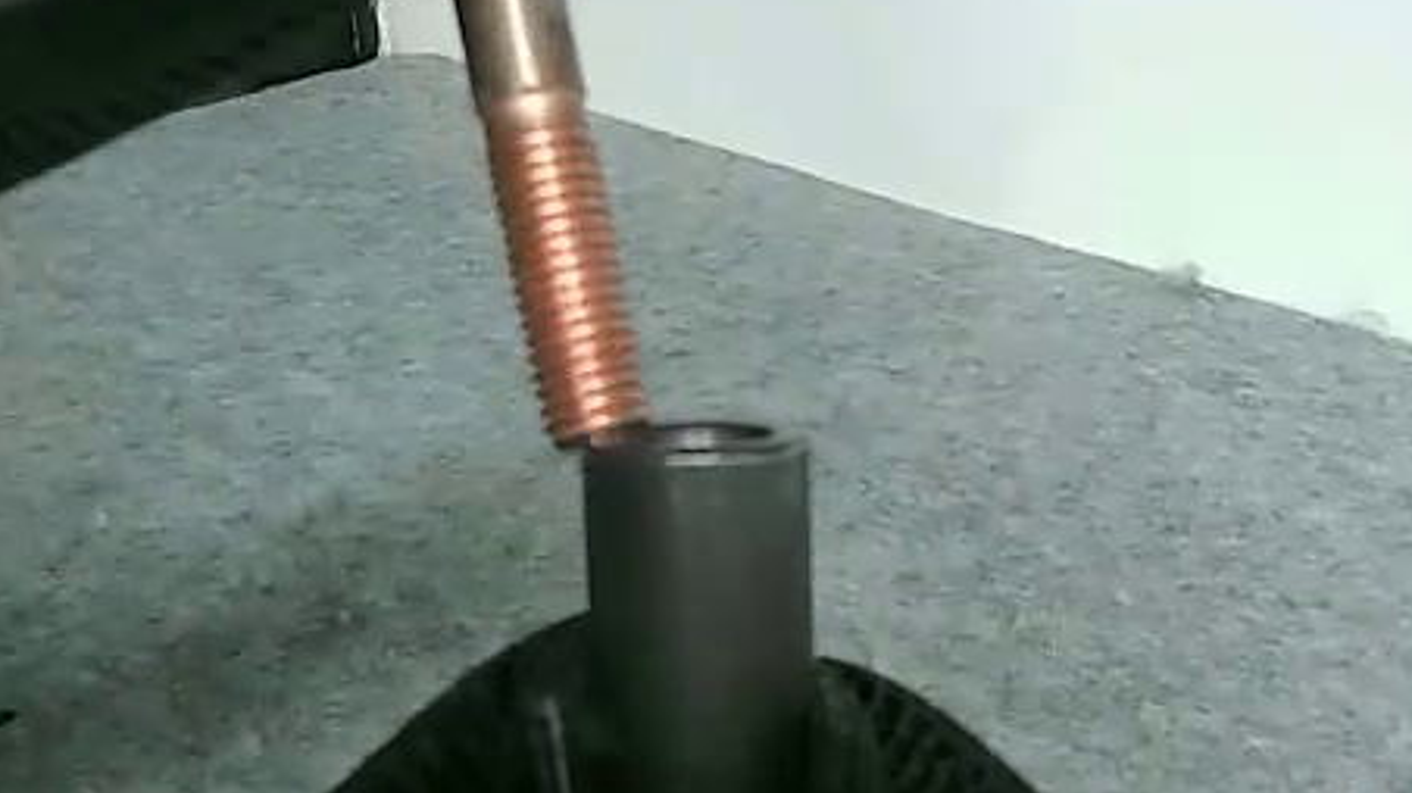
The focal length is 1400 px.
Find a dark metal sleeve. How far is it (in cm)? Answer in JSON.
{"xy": [701, 688], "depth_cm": 11.1}
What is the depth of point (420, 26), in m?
0.738
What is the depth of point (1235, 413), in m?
0.412
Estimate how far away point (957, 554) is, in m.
0.351
